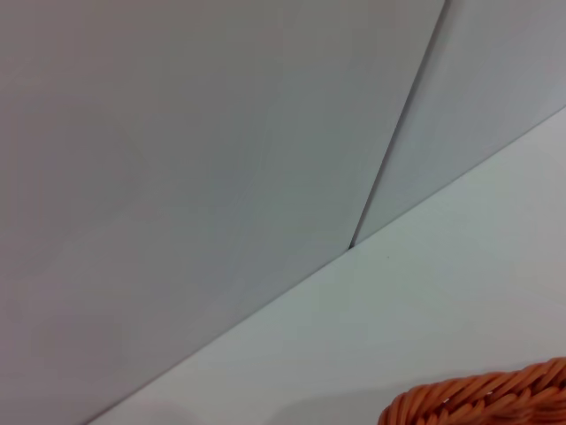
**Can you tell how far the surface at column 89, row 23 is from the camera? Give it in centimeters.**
14.3 centimeters

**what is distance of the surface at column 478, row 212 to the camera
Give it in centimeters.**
40.6 centimeters

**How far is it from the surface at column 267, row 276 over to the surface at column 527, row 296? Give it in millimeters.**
176 millimeters

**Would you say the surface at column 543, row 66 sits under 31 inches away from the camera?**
yes

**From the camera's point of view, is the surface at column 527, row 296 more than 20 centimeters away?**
yes

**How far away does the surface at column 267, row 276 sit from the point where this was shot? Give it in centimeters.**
31.3 centimeters

